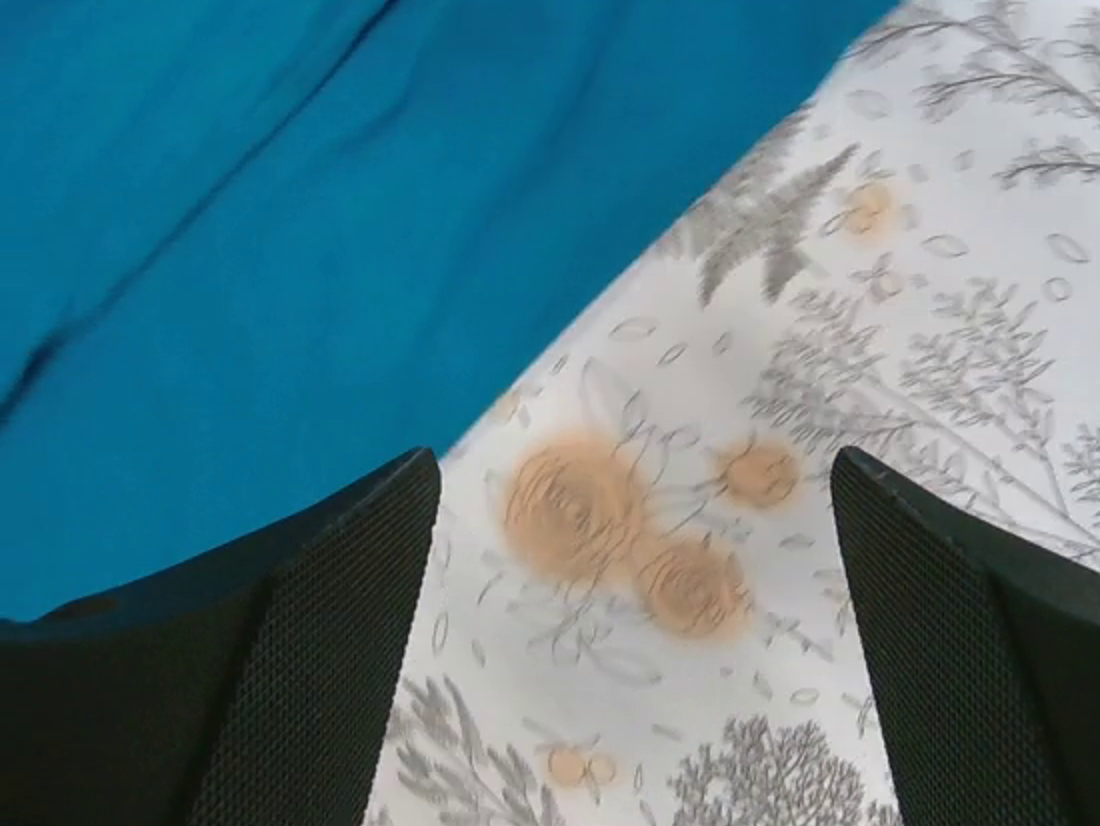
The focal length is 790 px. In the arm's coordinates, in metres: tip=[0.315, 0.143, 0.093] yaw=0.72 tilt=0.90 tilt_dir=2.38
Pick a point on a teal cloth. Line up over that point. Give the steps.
Teal cloth: at (345, 131)
Spot straight below the gripper: (668, 437)
Gap right in the image ≈ -0.097 m
Gap up in the image ≈ 0.092 m
Image right, in the arm's axes = (cos(yaw), sin(yaw)) = (cos(0.72), sin(0.72)) = (0.752, 0.659)
Image up, in the arm's axes = (-sin(yaw), cos(yaw)) = (-0.659, 0.752)
Move = gap right × image right + gap up × image up = -0.097 × (0.752, 0.659) + 0.092 × (-0.659, 0.752) = (-0.134, 0.005) m
New position = tip + move = (0.315, 0.143) + (-0.134, 0.005) = (0.181, 0.148) m
Length of the move = √((-0.134)² + 0.005²) = 0.134 m
Lined up already (within 0.02 m)? 0.134 ≥ 0.02, so no
